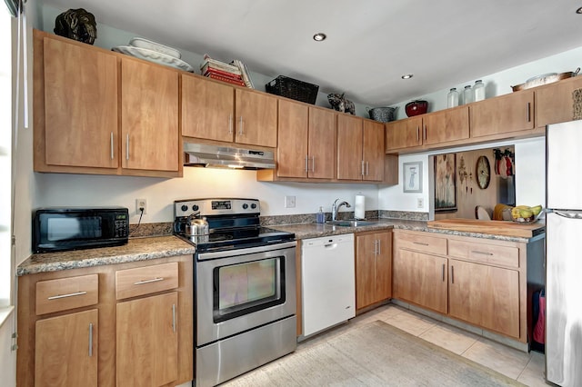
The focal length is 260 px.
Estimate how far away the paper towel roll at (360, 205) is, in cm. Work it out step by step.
Edges: (359, 194), (359, 219)
Actual size ≈ 32.4 cm
Apparent size = 219 - 194 = 25 px
Distance from the camera = focal length × actual size / apparent size = 260 × 32.4 / 25 = 337.0 cm
